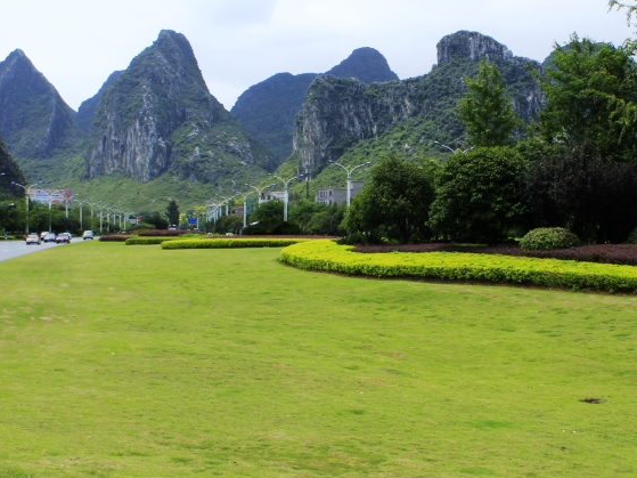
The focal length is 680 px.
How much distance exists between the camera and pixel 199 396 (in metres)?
7.87

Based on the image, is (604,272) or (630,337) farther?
(604,272)

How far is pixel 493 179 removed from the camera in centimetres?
2433

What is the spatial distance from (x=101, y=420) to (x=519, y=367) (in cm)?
580

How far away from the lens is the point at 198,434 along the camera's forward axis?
6.45m

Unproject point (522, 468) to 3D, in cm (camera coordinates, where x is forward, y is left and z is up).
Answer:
(559, -172, -193)

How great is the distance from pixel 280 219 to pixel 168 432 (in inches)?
2447

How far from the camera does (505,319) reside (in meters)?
13.1

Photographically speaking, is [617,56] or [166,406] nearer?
[166,406]

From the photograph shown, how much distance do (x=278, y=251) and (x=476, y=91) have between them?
43.9 feet

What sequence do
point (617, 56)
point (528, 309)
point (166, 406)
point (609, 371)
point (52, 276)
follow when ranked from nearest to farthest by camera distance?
point (166, 406), point (609, 371), point (528, 309), point (52, 276), point (617, 56)

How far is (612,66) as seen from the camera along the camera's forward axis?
26.6 meters

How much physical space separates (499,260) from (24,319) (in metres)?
11.1

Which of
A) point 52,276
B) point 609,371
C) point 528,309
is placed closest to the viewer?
point 609,371

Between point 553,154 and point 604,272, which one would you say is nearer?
point 604,272

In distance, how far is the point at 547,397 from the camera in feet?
26.6

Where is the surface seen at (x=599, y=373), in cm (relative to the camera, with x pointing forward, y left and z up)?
(923, -396, -190)

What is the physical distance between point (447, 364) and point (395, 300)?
5.71 metres

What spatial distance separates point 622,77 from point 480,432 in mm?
24303

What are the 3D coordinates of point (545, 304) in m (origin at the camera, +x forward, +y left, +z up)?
(13.94, -4.79, -1.38)

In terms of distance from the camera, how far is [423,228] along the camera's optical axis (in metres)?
29.1

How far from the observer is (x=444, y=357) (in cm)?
1059

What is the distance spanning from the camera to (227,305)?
16131 millimetres
